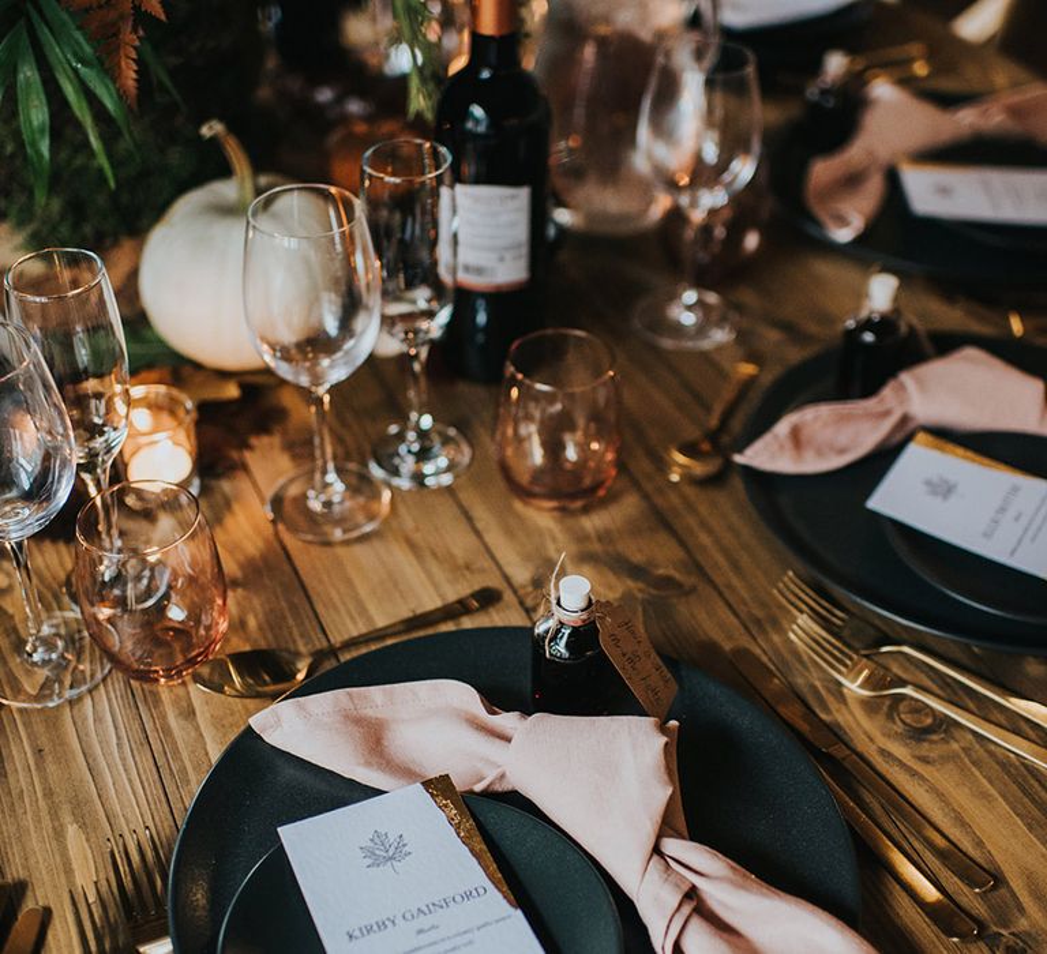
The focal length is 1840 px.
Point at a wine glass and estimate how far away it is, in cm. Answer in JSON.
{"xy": [315, 340], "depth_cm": 91.7}
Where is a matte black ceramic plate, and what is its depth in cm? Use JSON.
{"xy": [713, 759], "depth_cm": 79.5}
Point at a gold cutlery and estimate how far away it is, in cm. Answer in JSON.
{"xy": [301, 665], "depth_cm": 86.7}
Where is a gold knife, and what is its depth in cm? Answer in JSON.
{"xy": [859, 767], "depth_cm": 82.2}
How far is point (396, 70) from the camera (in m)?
1.21
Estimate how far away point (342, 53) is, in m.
1.26
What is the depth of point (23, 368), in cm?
76.7
